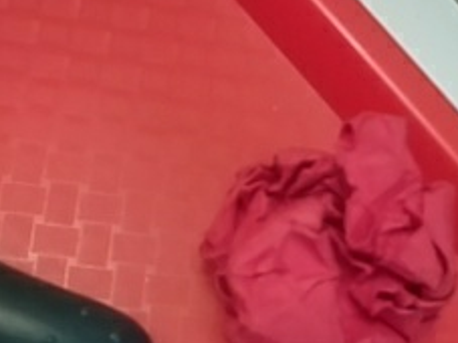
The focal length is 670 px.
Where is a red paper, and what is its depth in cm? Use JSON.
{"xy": [327, 249], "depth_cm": 12.6}
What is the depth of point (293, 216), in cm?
12.8
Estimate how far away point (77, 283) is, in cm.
14.7
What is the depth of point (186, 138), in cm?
16.2
